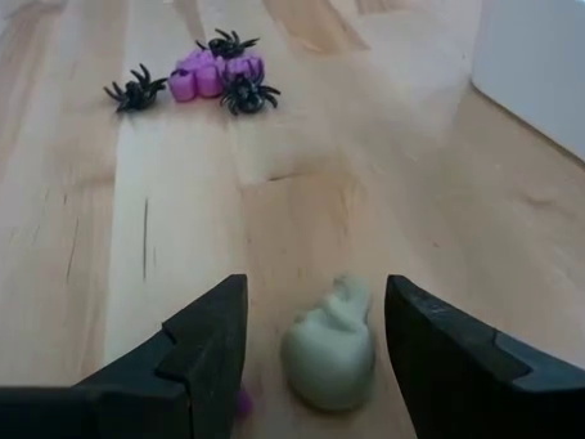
**What's the end-effector-frame vertical offset between the gripper's line and the small black spider at pixel 244,95? Tell me briefly.**
Estimate: 4.5 centimetres up.

**Should the hand be moved left or right to match up with the small black spider at pixel 244,95? Tell me briefly.**
left

**Advance the TCP 18 centimetres along its approach direction: would it remain short of the small black spider at pixel 244,95?**
no

